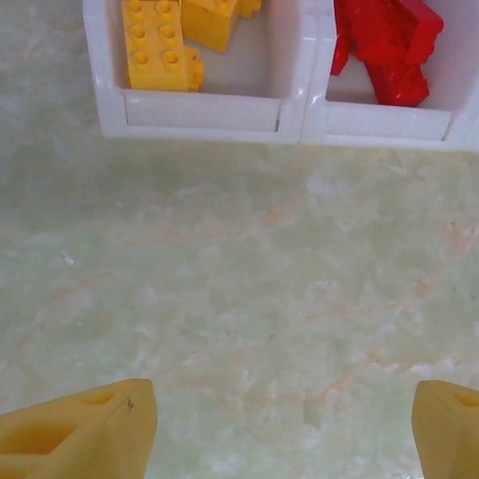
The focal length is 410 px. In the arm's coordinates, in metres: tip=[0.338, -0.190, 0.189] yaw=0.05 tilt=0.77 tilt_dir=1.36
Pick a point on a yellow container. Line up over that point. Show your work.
Yellow container: pixel (197, 107)
Going straight down, the gripper lands at: (219, 354)
Offset right in the image ≈ -0.023 m
Offset up in the image ≈ 0.141 m
Image right, in the arm's axes = (cos(yaw), sin(yaw)) = (cos(0.05), sin(0.05)) = (0.999, 0.050)
Image up, in the arm's axes = (-sin(yaw), cos(yaw)) = (-0.050, 0.999)
Move = offset right * image right + offset up * image up = -0.023 * (0.999, 0.050) + 0.141 * (-0.050, 0.999) = (-0.030, 0.140) m
Goal = tip + move = (0.338, -0.190) + (-0.030, 0.140) = (0.308, -0.050) m
Distance to move = sqrt((-0.030)^2 + 0.140^2) = 0.143 m
Lined up to begin with (within 0.02 m)? 0.143 >= 0.02, so no
